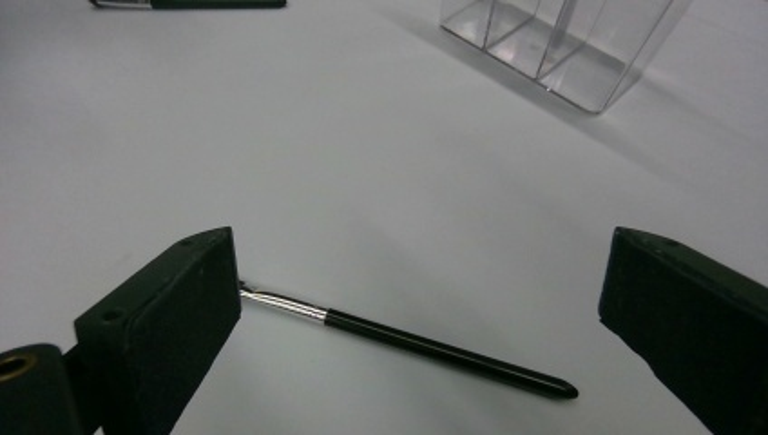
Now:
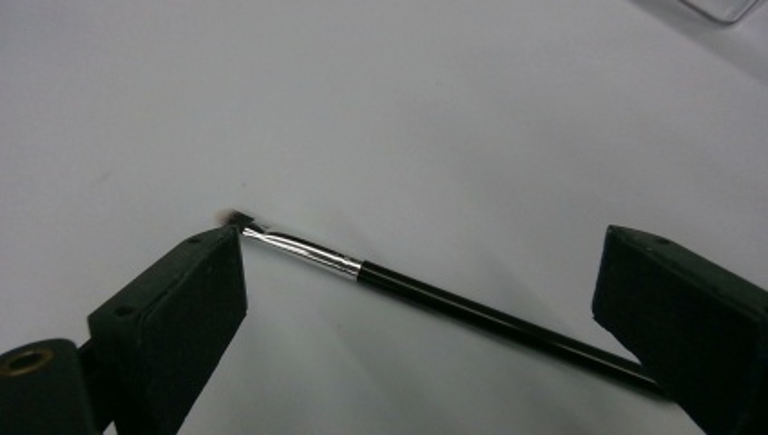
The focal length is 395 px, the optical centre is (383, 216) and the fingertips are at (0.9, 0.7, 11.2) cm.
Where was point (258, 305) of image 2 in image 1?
[243, 347]
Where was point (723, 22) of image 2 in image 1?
[593, 112]
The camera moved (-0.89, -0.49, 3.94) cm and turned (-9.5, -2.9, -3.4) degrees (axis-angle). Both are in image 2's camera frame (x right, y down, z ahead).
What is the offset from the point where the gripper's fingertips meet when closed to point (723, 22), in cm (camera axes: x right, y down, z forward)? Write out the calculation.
Same point in image 1: (593, 112)
Lens distortion: small
With the camera's turn undone = (593, 112) rotated by (9.5, 2.9, 3.4) degrees = (641, 48)
Parallax in x = 641 − 723 = -82 px
Pixels from centre = 641 − 383 = 258 px
Depth = (focal length × move right − pixels from centre × move ahead) ÷ parallax = (395 × (-0.89) − 258 × 3.94) ÷ (-82) = (-351.55 − 1016.52) ÷ (-82) = -1368.07 ÷ (-82) = 16.7 cm
Right of the camera ≈ 14.5 cm
Down from the camera ≈ -8.3 cm
From the fingertips = (right, down, depth) − fingertips = (14.5, -8.3, 16.7) − (0.9, 0.7, 11.2) = (13.6, -9.0, 5.5) cm
If I closed now, would that point be between the fingertips? no
